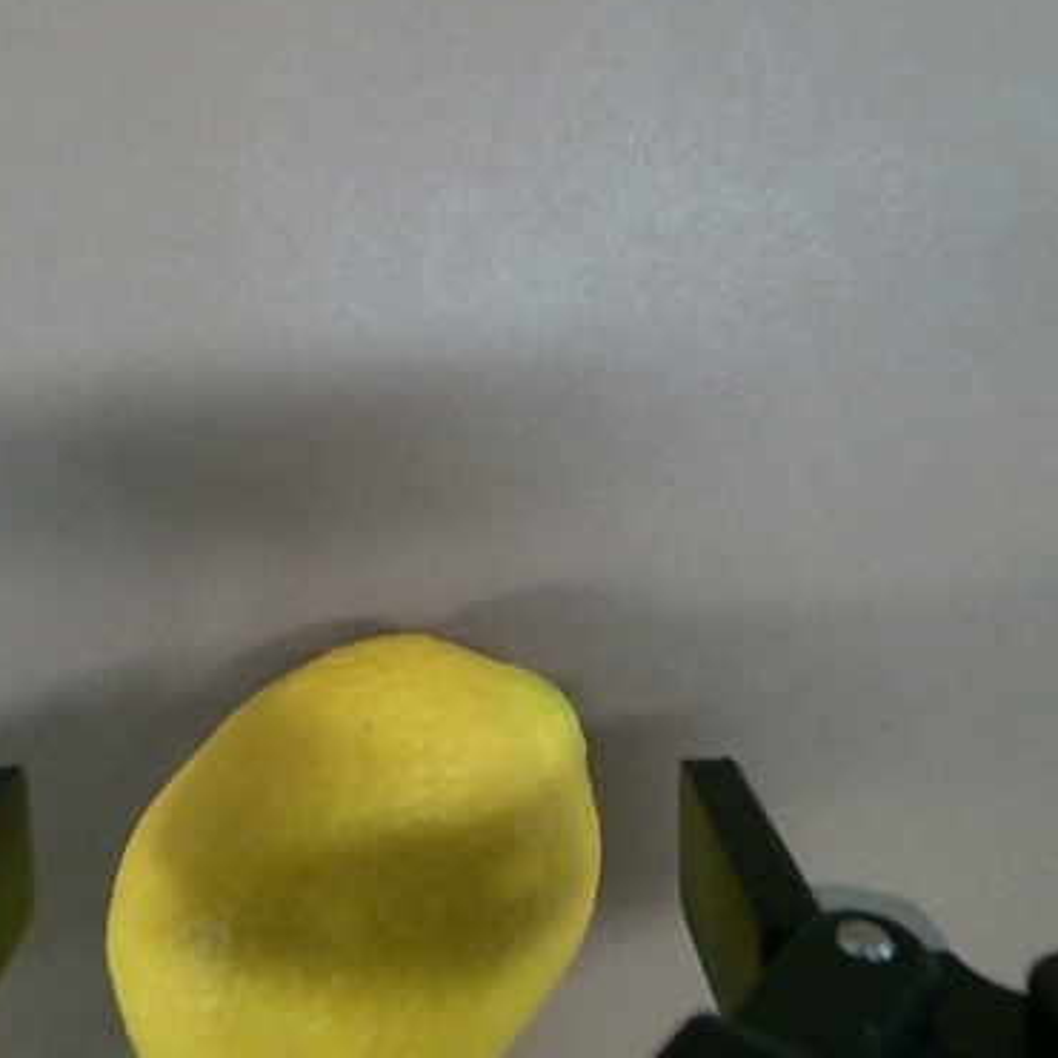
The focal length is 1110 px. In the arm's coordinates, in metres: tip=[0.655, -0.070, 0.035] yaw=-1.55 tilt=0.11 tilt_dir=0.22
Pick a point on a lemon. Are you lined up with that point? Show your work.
Lemon: pixel (356, 859)
Where the gripper would land: (357, 778)
Gap right in the image ~ 0.000 m
Gap up in the image ~ -0.009 m
Image right, in the arm's axes = (cos(yaw), sin(yaw)) = (cos(-1.55), sin(-1.55)) = (0.021, -1.000)
Image up, in the arm's axes = (-sin(yaw), cos(yaw)) = (1.000, 0.021)
Move = gap right * image right + gap up * image up = 0.000 * (0.021, -1.000) + (-0.009) * (1.000, 0.021) = (-0.009, 0.000) m
Target = tip + move = (0.655, -0.070) + (-0.009, 0.000) = (0.646, -0.070) m
Length of the move = sqrt((-0.009)**2 + 0.000**2) = 0.009 m
Lined up (within 0.02 m)? 0.009 < 0.02, so yes
